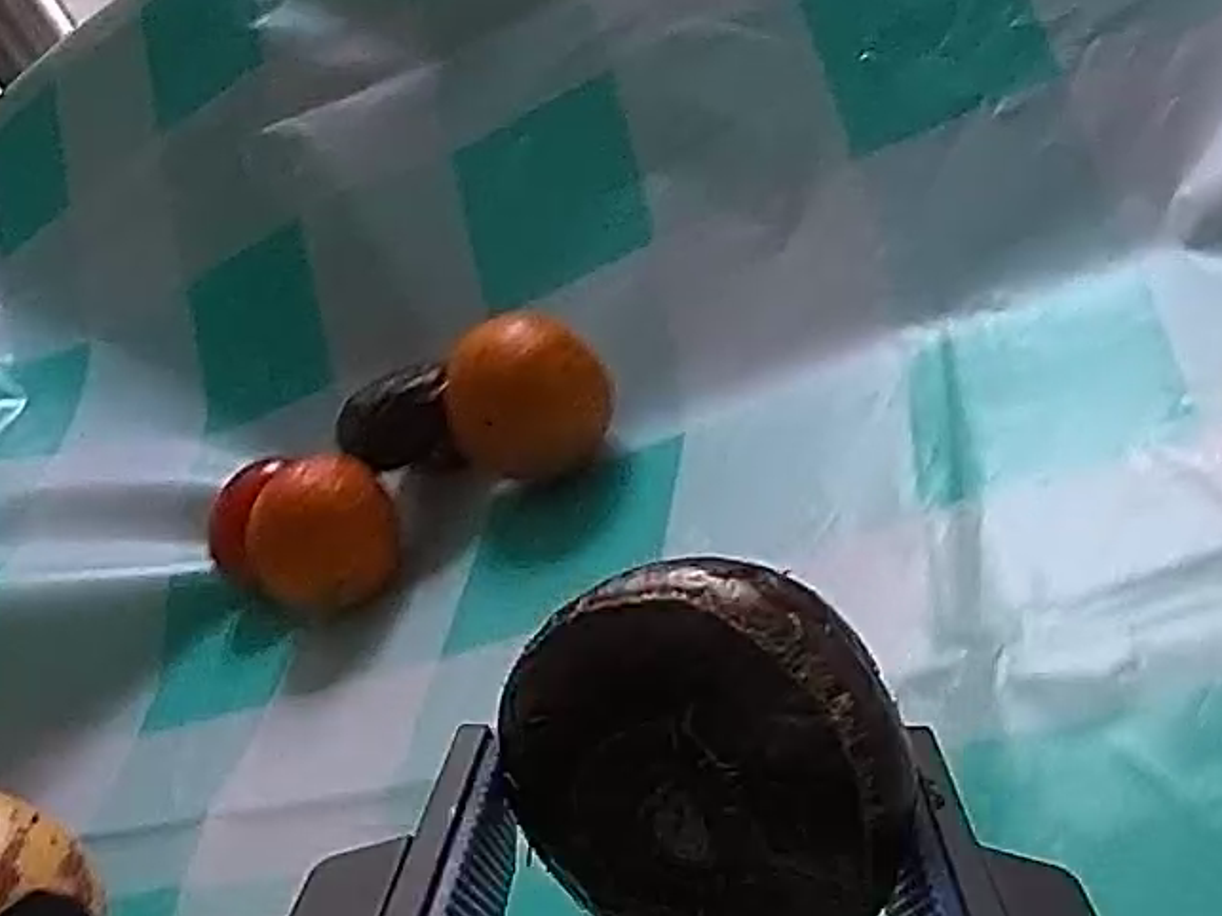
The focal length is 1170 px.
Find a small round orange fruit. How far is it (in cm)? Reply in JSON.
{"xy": [521, 375], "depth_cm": 27.4}
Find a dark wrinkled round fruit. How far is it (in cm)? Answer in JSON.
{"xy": [711, 778], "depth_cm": 10.3}
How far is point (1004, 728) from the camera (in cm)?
17.3
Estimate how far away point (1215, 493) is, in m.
0.18
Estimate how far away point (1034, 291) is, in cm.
25.0
